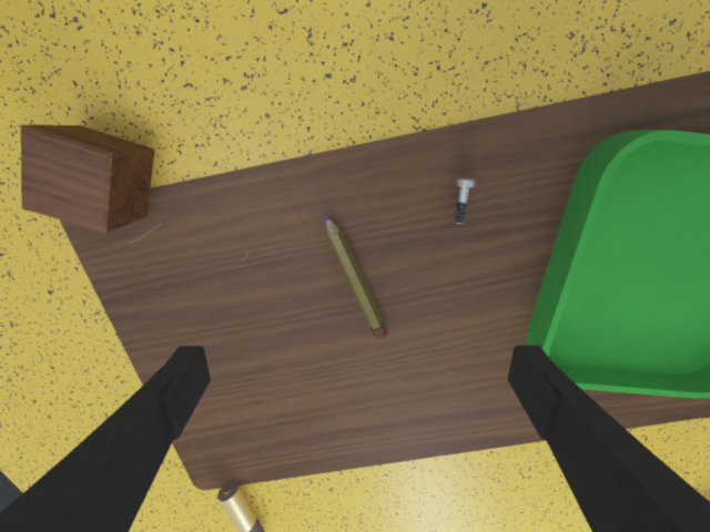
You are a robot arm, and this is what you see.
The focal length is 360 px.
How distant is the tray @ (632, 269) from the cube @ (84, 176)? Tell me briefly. Roughly 329 mm in a straight line.
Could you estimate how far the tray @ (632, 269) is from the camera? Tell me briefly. 237 mm from the camera.
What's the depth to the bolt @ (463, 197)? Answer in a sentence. Its depth is about 215 mm.
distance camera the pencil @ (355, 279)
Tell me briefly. 233 mm or so.
